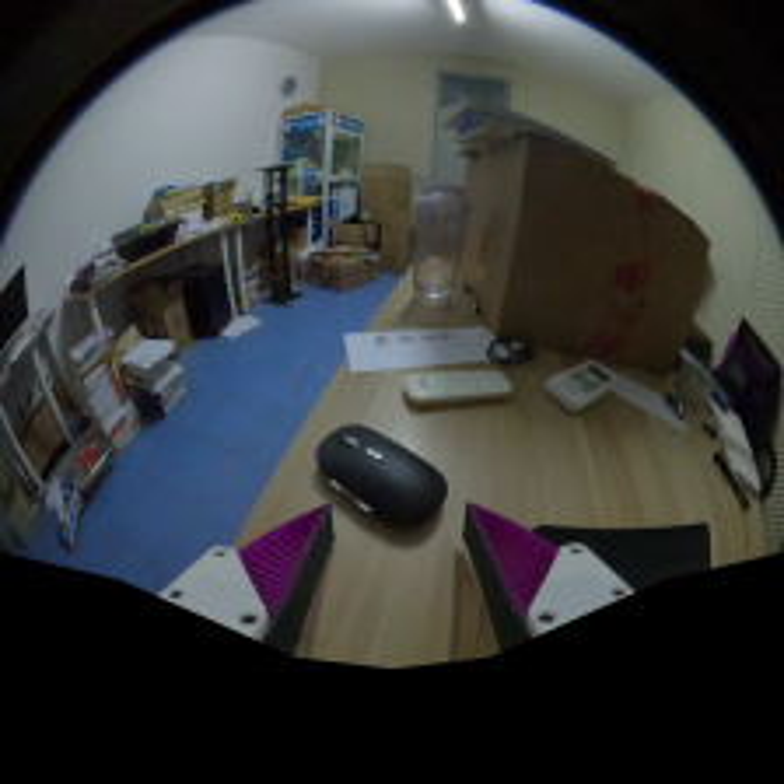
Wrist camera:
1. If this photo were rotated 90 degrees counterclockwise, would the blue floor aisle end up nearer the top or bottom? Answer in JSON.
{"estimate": "bottom"}
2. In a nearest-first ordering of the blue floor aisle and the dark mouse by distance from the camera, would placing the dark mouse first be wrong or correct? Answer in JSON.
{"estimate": "correct"}
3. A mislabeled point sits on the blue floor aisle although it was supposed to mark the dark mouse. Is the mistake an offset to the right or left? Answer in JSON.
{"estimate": "left"}
